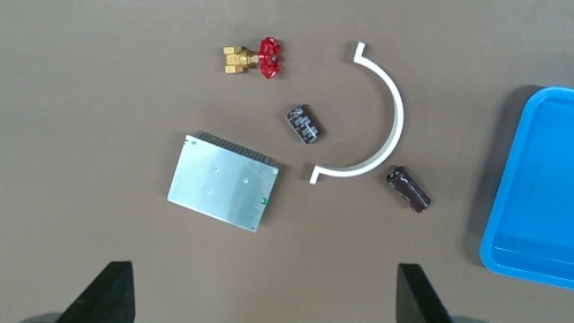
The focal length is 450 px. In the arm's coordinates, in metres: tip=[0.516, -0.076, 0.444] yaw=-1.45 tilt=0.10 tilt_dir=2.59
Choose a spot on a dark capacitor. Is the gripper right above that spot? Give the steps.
Dark capacitor: pixel (304, 126)
Where the gripper would land: (306, 111)
Gap right in the picture ≈ -0.001 m
Gap up in the picture ≈ -0.019 m
Picture right, in the arm's axes = (cos(yaw), sin(yaw)) = (cos(-1.45), sin(-1.45)) = (0.121, -0.993)
Picture up, in the arm's axes = (-sin(yaw), cos(yaw)) = (0.993, 0.121)
Move = gap right × picture right + gap up × picture up = -0.001 × (0.121, -0.993) + (-0.019) × (0.993, 0.121) = (-0.019, -0.001) m
Target = tip + move = (0.516, -0.076) + (-0.019, -0.001) = (0.497, -0.077) m
Distance to move = √((-0.019)² + (-0.001)²) = 0.019 m
Lined up (within 0.02 m)? 0.019 < 0.02, so yes
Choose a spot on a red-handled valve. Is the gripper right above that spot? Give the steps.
Red-handled valve: pixel (256, 59)
Where the gripper would land: (306, 111)
Gap right in the picture ≈ -0.063 m
Gap up in the picture ≈ 0.068 m
Picture right, in the arm's axes = (cos(yaw), sin(yaw)) = (cos(-1.45), sin(-1.45)) = (0.121, -0.993)
Picture up, in the arm's axes = (-sin(yaw), cos(yaw)) = (0.993, 0.121)
Move = gap right × picture right + gap up × picture up = -0.063 × (0.121, -0.993) + 0.068 × (0.993, 0.121) = (0.060, 0.071) m
Target = tip + move = (0.516, -0.076) + (0.060, 0.071) = (0.576, -0.005) m
Distance to move = √(0.060² + 0.071²) = 0.093 m
Lined up (within 0.02 m)? 0.093 ≥ 0.02, so no
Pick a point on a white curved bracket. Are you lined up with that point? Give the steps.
White curved bracket: pixel (399, 115)
Where the gripper would land: (306, 111)
Gap right in the picture ≈ 0.121 m
Gap up in the picture ≈ -0.008 m
Picture right, in the arm's axes = (cos(yaw), sin(yaw)) = (cos(-1.45), sin(-1.45)) = (0.121, -0.993)
Picture up, in the arm's axes = (-sin(yaw), cos(yaw)) = (0.993, 0.121)
Move = gap right × picture right + gap up × picture up = 0.121 × (0.121, -0.993) + (-0.008) × (0.993, 0.121) = (0.007, -0.121) m
Target = tip + move = (0.516, -0.076) + (0.007, -0.121) = (0.523, -0.197) m
Distance to move = √(0.007² + (-0.121)²) = 0.121 m
Lined up (within 0.02 m)? 0.121 ≥ 0.02, so no
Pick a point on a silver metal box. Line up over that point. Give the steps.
Silver metal box: pixel (223, 183)
Where the gripper would land: (306, 111)
Gap right in the picture ≈ -0.112 m
Gap up in the picture ≈ -0.095 m
Picture right, in the arm's axes = (cos(yaw), sin(yaw)) = (cos(-1.45), sin(-1.45)) = (0.121, -0.993)
Picture up, in the arm's axes = (-sin(yaw), cos(yaw)) = (0.993, 0.121)
Move = gap right × picture right + gap up × picture up = -0.112 × (0.121, -0.993) + (-0.095) × (0.993, 0.121) = (-0.108, 0.100) m
Target = tip + move = (0.516, -0.076) + (-0.108, 0.100) = (0.408, 0.024) m
Distance to move = √((-0.108)² + 0.100²) = 0.147 m
Lined up to begin with (within 0.02 m)? 0.147 ≥ 0.02, so no
